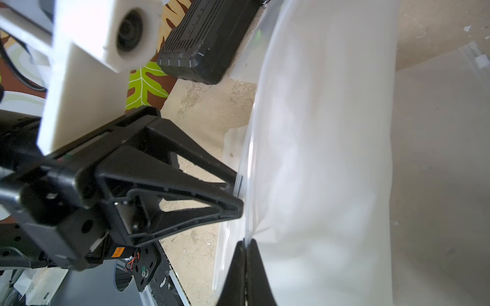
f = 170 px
Question: What left-right shift would put the TCP in line with the small orange sticker?
Options: 26.1 cm right | 26.1 cm left
Answer: 26.1 cm left

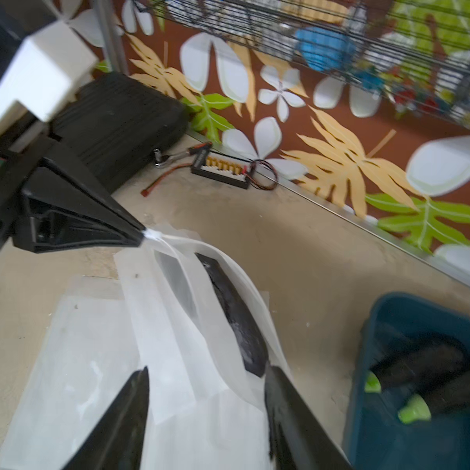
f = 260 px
Question: What left-right shift would put the TCP in line with the dark eggplant near (437, 355)?
Options: 31.4 cm left | 31.4 cm right
Answer: 31.4 cm right

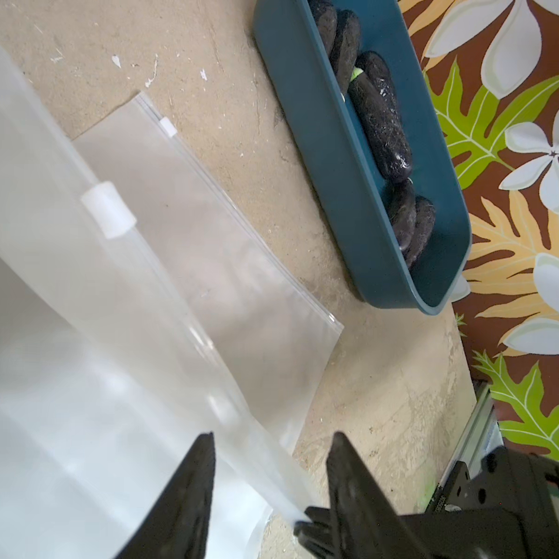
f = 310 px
Question: What left-right shift would put the TCP in line with the blue tub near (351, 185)?
Options: 6.9 cm right | 6.9 cm left
Answer: 6.9 cm right

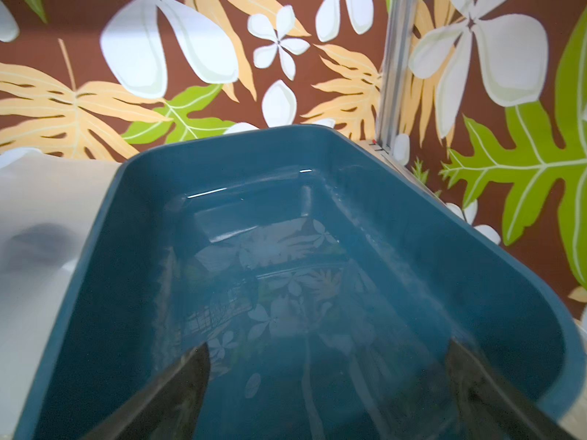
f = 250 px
Question: What left-right shift would put the TCP in line with the blue tub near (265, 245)?
Options: 6.7 cm left | 6.7 cm right
Answer: 6.7 cm left

